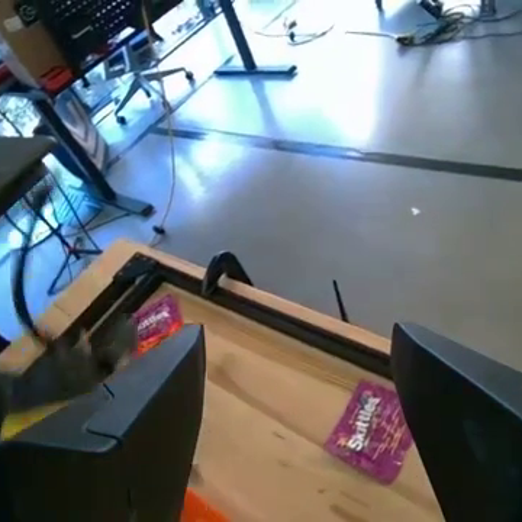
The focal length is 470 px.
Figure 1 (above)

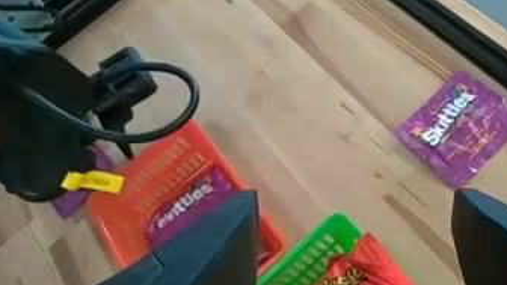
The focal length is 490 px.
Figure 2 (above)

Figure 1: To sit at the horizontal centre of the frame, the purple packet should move left.
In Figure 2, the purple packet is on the right.
